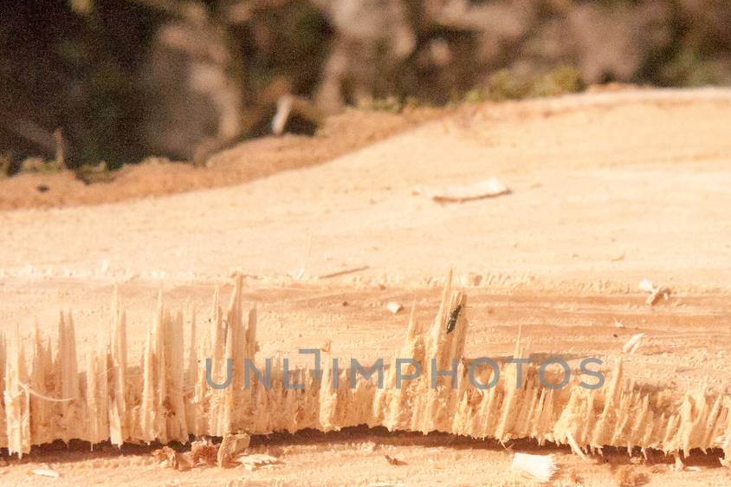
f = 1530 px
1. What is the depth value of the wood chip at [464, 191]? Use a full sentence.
Relative to the camera, the wood chip at [464, 191] sits at a depth of 40.8 centimeters.
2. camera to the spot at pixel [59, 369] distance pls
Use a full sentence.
From the viewpoint of this photo, the spot at pixel [59, 369] is 32.8 centimeters away.
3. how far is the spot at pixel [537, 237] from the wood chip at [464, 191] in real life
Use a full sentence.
The estimated distance from the spot at pixel [537, 237] to the wood chip at [464, 191] is 3.0 centimeters.
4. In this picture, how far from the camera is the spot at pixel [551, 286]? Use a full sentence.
The spot at pixel [551, 286] has a depth from the camera of 36.6 centimeters.
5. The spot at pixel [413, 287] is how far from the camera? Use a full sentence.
Along the camera's viewing axis, the spot at pixel [413, 287] is 36.8 centimeters out.
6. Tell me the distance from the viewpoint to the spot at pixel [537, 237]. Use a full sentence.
The distance from the camera to the spot at pixel [537, 237] comes out to 38.8 centimeters.
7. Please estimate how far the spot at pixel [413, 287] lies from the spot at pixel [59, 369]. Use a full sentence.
The vector from the spot at pixel [413, 287] to the spot at pixel [59, 369] has a length of 8.8 centimeters.
